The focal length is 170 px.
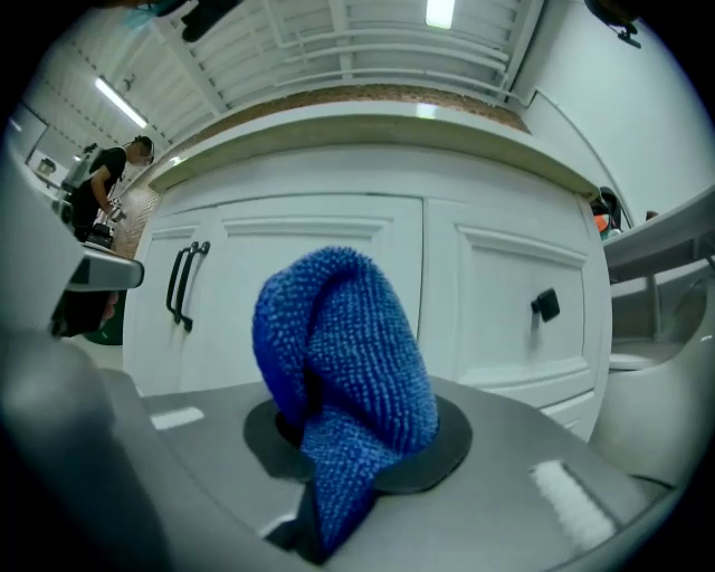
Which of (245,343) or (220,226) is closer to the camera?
(245,343)

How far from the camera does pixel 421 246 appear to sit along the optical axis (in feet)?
0.50

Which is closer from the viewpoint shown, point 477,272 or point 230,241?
point 477,272

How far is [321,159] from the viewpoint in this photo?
0.19 metres

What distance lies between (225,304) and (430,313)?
222 mm

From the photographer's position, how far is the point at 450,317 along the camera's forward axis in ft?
0.45

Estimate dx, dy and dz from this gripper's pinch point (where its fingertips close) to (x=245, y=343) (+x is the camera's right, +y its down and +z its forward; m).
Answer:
(-0.116, 0.011, 0.048)

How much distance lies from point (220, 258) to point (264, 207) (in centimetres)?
8.7

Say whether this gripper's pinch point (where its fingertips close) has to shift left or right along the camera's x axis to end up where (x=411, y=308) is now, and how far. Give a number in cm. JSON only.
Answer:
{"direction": "right", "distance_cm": 5.2}

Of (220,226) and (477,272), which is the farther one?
(220,226)

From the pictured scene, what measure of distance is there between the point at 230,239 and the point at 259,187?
8.2 centimetres

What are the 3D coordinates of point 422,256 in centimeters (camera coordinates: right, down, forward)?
(5.8, -2.6, 15.0)

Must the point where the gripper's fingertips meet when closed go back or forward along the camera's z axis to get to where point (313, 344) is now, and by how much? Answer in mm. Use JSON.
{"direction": "back", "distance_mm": 55}

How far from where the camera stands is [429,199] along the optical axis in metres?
0.16

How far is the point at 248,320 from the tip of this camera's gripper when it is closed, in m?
0.12

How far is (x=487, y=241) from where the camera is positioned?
0.14 m

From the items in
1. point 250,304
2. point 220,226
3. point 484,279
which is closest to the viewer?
point 484,279

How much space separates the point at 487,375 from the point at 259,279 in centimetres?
24.9

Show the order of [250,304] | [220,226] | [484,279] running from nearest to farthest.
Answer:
1. [484,279]
2. [250,304]
3. [220,226]

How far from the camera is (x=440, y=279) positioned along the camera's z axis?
144mm

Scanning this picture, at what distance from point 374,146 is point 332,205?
0.11 meters

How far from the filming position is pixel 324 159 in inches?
7.46

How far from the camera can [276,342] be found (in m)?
0.05

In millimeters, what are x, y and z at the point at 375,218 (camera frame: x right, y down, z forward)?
(16, -66, 163)

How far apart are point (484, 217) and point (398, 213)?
0.311 ft

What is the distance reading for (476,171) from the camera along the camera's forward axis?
16.3 cm

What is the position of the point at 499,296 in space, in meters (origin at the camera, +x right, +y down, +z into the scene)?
(0.136, 0.013, 0.136)
